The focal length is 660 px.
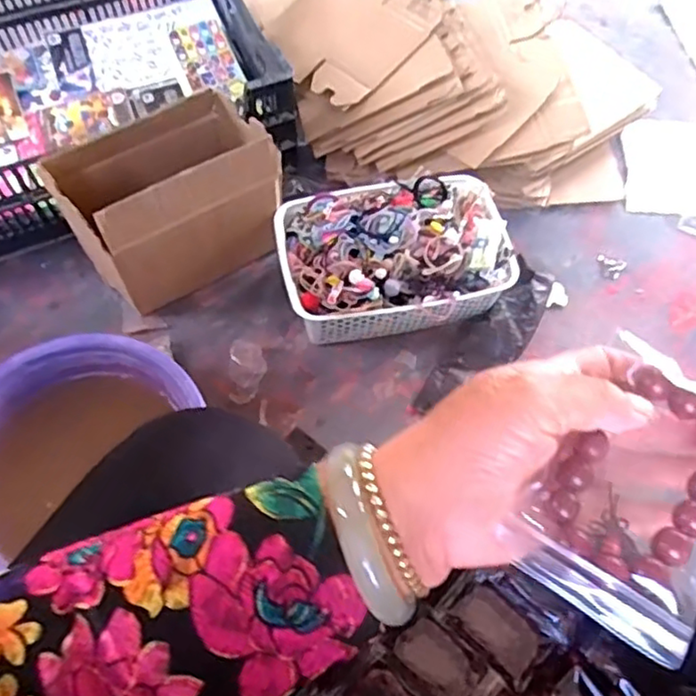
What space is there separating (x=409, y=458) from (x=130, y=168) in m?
0.70

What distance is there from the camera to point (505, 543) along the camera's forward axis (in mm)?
267

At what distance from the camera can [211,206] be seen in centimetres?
79.7

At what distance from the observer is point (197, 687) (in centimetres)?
24.6

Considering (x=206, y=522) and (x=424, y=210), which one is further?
(x=424, y=210)

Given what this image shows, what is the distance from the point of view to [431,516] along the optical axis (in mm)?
255

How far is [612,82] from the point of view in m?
1.06

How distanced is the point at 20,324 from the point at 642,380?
0.86 metres

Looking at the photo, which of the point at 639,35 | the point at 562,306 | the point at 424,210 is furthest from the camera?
the point at 639,35

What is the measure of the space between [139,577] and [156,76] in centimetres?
96.2

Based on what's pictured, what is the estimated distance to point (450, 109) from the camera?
0.97 meters

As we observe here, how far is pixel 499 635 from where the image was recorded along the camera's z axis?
698 mm

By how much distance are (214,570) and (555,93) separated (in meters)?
0.96

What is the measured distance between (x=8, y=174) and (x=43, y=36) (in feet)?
1.15

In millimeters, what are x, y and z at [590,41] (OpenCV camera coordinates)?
(409, -517, 1111)

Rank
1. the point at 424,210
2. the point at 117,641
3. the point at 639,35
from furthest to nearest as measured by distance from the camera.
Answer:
the point at 639,35 → the point at 424,210 → the point at 117,641

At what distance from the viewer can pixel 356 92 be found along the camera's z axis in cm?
99.7

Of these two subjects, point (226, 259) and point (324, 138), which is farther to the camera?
point (324, 138)

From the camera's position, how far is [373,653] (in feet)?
2.24

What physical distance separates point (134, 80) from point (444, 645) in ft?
3.00

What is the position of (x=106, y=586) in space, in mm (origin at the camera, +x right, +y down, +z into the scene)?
(-95, 94, 258)

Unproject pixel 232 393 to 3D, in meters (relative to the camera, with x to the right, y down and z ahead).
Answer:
(-0.150, 0.060, 0.861)

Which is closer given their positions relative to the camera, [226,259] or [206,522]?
[206,522]
